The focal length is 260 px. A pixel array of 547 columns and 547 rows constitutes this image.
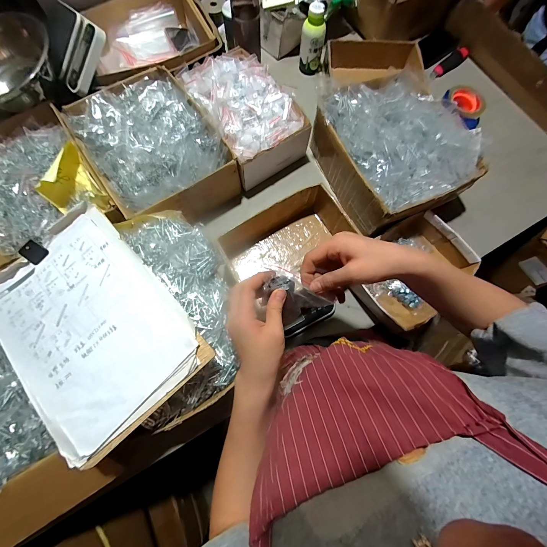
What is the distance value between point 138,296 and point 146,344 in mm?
71

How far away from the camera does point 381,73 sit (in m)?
0.597

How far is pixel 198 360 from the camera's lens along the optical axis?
0.358 m

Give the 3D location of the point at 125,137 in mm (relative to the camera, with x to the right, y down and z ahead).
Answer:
(-304, -280, 532)

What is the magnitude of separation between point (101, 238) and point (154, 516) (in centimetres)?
85.2

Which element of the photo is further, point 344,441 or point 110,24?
point 110,24

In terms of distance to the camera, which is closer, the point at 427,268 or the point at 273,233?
the point at 427,268

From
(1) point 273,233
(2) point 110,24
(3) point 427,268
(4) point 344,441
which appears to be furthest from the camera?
(2) point 110,24

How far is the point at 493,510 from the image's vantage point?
0.166 m

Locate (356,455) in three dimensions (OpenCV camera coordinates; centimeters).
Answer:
(7.3, 16.1, 23.0)

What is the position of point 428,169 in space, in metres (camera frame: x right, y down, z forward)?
(0.320, -0.215, 0.534)

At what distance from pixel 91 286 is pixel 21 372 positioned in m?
0.144

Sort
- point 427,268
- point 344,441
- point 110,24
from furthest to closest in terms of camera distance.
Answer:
point 110,24, point 427,268, point 344,441

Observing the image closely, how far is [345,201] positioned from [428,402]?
1.603 ft

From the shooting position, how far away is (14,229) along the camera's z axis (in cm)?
51.8

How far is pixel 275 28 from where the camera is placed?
2.259ft

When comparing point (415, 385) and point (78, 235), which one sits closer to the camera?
point (415, 385)

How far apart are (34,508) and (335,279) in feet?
2.059

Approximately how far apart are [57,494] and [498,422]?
0.667 meters

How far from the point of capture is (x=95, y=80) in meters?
0.574

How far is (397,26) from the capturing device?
712mm

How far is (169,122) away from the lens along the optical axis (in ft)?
1.827

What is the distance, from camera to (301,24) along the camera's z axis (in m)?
0.665
